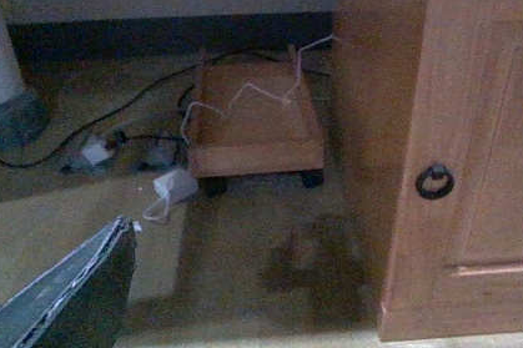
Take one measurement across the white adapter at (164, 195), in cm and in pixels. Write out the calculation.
True span ≈ 12.0 cm
Edges: (143, 215), (189, 172)
Span in the image = √((189 − 143)² + (215 − 172)²) = 63 px
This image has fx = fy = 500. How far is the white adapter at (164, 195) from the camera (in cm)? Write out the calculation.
Distance from the camera = focal length × true span ÷ span in the image = 500 × 12.0 ÷ 63 = 95.2 cm
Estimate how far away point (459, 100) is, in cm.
49.1
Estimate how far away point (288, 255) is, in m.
0.840
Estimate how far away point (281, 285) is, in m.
0.786
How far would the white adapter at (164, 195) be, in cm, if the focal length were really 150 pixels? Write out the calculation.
Distance from the camera = focal length × true span ÷ span in the image = 150 × 12.0 ÷ 63 = 28.6 cm
